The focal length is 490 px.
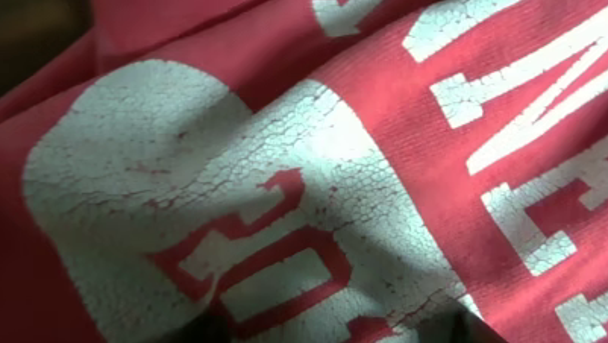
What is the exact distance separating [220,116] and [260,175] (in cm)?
1.5

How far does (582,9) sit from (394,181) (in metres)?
0.056

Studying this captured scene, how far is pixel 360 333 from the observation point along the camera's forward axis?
93 millimetres

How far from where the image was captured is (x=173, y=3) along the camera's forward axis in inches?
4.01

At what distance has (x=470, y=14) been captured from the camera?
0.099m

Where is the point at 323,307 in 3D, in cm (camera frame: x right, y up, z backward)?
(0.4, -2.6, -9.3)

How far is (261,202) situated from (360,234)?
0.020 m

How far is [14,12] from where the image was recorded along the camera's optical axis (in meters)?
0.105

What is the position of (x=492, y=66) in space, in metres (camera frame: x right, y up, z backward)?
(0.039, 0.022, -0.099)

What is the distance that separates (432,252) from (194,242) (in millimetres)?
45

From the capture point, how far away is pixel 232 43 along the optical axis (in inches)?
3.93

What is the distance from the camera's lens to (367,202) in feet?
0.308

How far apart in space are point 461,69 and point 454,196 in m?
0.026

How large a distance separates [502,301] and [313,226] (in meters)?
0.040

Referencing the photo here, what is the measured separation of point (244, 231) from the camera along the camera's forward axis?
0.093 meters

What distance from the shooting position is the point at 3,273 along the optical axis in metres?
0.091

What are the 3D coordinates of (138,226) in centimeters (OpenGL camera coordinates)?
(-3.0, -1.0, -9.0)

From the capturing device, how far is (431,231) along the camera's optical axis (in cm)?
9.5
